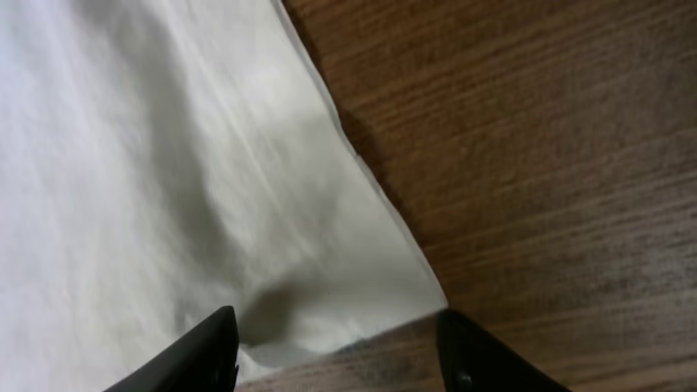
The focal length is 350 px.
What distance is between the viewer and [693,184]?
0.268 feet

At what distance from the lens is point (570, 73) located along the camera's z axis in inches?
3.25

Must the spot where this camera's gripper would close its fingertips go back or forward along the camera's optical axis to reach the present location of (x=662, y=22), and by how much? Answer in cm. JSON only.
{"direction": "back", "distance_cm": 1.7}

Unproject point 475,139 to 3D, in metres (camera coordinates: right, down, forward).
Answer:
(0.033, -0.014, 0.089)

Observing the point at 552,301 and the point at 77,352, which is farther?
the point at 77,352

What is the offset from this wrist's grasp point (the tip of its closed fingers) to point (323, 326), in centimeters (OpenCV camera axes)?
(-0.6, 0.5, 1.1)

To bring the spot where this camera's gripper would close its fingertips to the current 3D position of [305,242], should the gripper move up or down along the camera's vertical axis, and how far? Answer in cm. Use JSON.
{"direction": "up", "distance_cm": 2.1}

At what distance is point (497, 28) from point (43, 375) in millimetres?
191

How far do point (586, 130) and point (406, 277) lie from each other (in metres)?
0.058

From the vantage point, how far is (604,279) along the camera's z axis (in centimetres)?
8.9

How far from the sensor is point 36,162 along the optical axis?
0.116m

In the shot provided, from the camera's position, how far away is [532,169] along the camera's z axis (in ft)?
0.288

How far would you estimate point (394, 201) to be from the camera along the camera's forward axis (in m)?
0.096

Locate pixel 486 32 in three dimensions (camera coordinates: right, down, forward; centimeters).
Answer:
(3.4, -3.9, 8.4)

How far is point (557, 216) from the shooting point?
88 mm

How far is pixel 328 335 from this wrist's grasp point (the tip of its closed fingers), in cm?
1.5

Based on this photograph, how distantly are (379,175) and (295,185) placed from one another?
0.024 m

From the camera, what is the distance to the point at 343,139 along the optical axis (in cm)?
9.6

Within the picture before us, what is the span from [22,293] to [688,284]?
20.6 centimetres

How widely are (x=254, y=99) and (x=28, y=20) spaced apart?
0.254ft

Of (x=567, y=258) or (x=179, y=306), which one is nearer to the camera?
(x=567, y=258)

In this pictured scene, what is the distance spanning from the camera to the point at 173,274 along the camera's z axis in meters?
0.113

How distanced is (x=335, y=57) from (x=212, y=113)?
3.9 cm

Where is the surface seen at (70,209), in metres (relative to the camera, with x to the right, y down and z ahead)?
(-0.092, 0.005, 0.117)

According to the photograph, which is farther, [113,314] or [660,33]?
[113,314]
